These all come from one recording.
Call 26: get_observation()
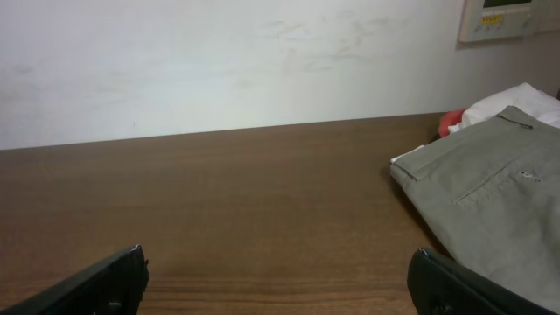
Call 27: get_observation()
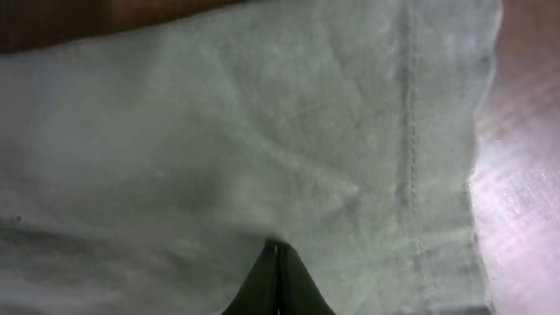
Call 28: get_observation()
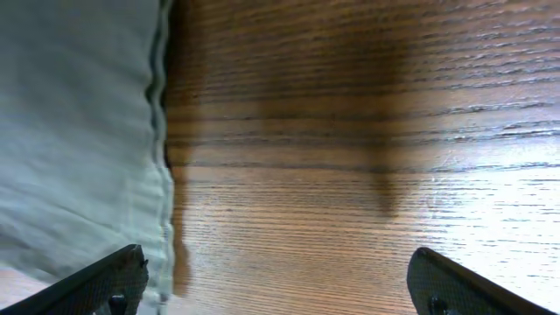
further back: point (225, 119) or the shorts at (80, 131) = shorts at (80, 131)
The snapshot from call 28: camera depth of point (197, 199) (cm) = 13.8
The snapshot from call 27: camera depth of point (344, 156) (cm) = 9.4
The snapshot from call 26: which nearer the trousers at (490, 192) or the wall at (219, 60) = trousers
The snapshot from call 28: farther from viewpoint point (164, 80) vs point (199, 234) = point (199, 234)
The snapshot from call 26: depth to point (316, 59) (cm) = 56.9
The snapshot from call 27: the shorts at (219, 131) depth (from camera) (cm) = 9.1
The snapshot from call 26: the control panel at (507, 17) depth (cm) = 52.8
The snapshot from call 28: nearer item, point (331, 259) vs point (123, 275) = point (123, 275)
